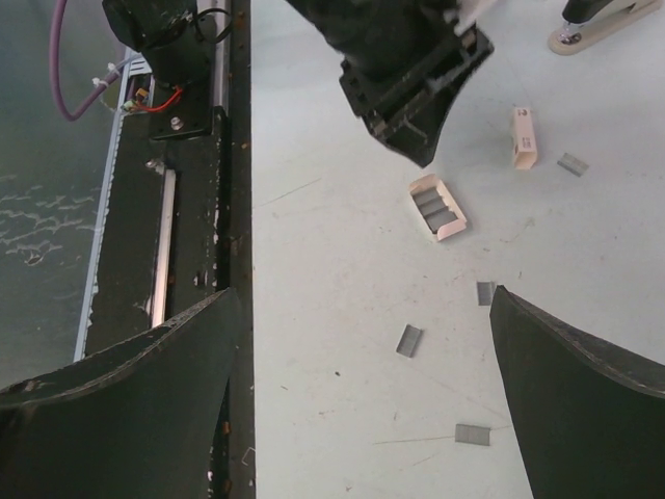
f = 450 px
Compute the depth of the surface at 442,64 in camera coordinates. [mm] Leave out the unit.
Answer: 297
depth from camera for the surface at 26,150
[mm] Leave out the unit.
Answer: 543
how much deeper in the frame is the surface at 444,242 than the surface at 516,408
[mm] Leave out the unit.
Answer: 295
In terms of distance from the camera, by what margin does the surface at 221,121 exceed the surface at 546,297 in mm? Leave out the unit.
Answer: 146
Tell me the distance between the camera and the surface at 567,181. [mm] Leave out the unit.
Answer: 421
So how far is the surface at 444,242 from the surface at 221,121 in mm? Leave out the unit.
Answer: 290
